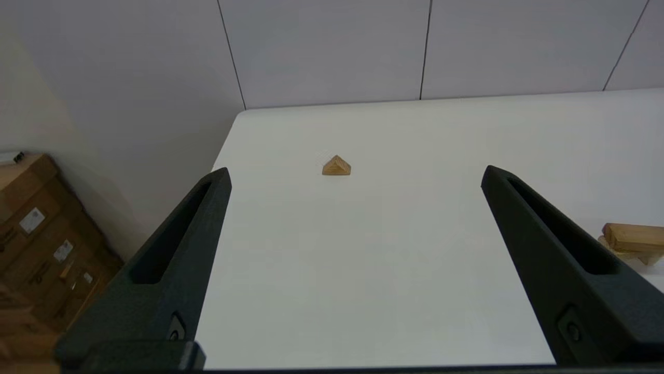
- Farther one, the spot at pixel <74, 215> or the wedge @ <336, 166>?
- the spot at pixel <74, 215>
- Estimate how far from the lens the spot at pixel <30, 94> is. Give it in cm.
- 79.6 cm
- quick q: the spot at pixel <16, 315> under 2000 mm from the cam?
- yes
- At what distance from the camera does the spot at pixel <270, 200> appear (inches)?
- 20.7 in
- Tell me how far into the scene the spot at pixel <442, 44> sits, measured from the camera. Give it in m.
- 0.669 m
